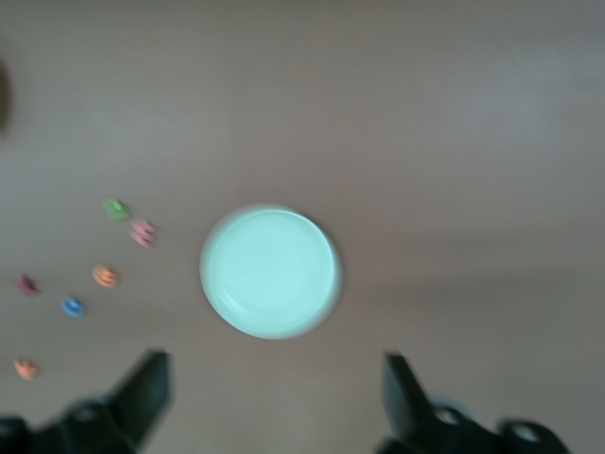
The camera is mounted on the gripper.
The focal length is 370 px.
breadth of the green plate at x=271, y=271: 20 cm
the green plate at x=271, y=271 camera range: 56 cm
